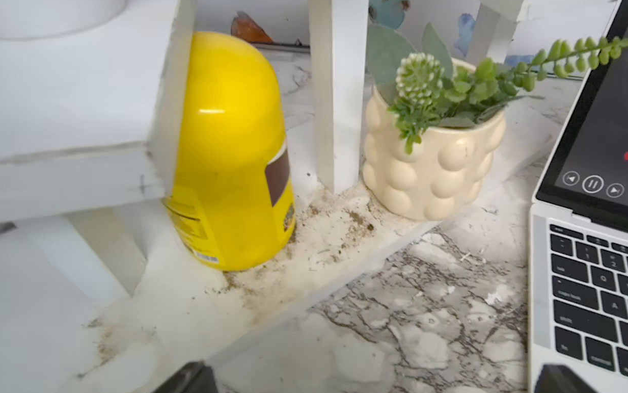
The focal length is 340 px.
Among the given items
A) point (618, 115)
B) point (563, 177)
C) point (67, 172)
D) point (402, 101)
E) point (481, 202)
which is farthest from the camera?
point (481, 202)

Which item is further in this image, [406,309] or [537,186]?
[537,186]

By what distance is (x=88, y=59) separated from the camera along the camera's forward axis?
0.399 feet

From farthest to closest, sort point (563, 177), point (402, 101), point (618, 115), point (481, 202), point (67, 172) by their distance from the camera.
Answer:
point (481, 202), point (563, 177), point (618, 115), point (402, 101), point (67, 172)

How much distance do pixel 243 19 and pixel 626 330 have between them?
51.9 centimetres

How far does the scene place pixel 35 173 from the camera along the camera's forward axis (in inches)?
3.67

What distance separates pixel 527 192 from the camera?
0.913 ft

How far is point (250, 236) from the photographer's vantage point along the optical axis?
0.693 ft

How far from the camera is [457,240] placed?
0.255 m

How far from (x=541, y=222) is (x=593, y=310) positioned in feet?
0.228

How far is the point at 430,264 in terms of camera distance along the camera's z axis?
24.5cm

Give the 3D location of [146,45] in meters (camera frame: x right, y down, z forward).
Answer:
(-0.055, -0.048, 0.126)

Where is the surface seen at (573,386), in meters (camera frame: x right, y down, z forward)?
(0.060, 0.041, 0.072)

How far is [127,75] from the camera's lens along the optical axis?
0.375 ft

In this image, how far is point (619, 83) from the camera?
20.0 cm

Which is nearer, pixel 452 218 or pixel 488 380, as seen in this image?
pixel 488 380

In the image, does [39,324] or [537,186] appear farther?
[537,186]

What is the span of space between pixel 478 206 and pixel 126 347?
0.847 ft

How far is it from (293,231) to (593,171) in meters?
0.229

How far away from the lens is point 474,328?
21.3cm

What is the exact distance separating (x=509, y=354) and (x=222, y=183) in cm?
19.4

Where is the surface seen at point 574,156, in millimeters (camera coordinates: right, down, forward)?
(198, -28, 231)

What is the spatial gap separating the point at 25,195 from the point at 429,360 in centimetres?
20.0
